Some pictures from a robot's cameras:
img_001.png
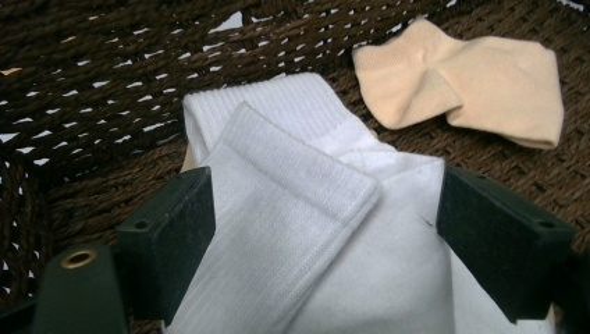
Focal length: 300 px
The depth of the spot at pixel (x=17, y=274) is one hundred eighteen millimetres.
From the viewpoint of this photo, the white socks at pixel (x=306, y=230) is one hundred four millimetres away.
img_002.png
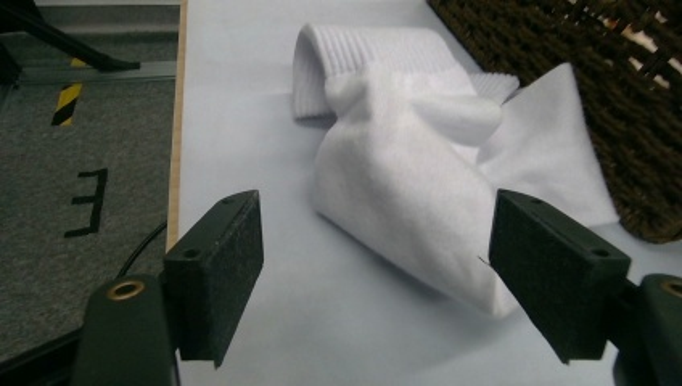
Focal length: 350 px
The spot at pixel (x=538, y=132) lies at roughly one hundred seventy-six millimetres from the camera.
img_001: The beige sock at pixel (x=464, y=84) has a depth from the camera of one hundred seventy-nine millimetres.
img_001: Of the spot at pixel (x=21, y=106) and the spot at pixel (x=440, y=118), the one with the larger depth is the spot at pixel (x=440, y=118).
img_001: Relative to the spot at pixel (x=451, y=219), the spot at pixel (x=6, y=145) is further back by fifty-seven millimetres.
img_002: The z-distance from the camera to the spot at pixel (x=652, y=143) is one hundred fifty-seven millimetres.
